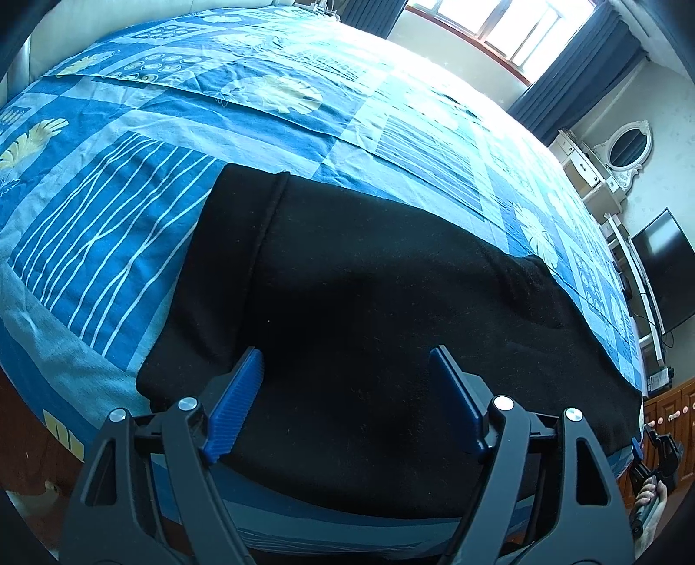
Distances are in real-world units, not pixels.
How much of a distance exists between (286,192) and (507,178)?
1.452ft

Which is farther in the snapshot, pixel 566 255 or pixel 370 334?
pixel 566 255

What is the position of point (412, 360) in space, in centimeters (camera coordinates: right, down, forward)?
(3.1, 3.8, 12.1)

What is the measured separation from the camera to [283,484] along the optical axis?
0.083 metres

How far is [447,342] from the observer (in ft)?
0.444

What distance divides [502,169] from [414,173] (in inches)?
11.92

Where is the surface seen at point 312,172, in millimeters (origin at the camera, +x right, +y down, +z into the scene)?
(-27, -86, 199)

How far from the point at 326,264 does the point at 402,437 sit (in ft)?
0.291

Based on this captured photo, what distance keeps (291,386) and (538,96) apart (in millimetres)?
3276

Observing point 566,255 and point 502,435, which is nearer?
point 502,435

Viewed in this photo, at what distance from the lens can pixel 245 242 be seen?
119mm

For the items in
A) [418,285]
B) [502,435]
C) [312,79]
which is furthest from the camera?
[312,79]

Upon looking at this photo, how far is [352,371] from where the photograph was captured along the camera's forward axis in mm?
111

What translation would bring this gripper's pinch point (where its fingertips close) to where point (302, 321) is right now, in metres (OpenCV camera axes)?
(-0.018, -0.017, -0.017)

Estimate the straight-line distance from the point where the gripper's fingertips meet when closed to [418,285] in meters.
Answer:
0.052

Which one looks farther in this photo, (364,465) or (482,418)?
(364,465)

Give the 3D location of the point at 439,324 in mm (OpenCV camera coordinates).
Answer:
(50, 23, 137)

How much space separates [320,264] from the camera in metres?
0.126

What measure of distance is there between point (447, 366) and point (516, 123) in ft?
5.084

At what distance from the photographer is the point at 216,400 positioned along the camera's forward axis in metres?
0.069

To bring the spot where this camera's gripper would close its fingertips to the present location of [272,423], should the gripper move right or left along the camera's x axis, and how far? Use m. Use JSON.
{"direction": "left", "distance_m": 0.030}

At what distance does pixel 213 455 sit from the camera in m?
0.054

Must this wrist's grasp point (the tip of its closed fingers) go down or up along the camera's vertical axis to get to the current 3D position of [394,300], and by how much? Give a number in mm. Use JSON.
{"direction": "up", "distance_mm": 25}

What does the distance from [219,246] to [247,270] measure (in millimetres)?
19

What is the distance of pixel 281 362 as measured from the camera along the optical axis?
0.107 metres

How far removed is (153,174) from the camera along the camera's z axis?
14.5cm

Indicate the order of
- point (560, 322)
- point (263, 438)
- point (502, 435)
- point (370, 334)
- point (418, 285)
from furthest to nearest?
point (560, 322) → point (418, 285) → point (370, 334) → point (263, 438) → point (502, 435)
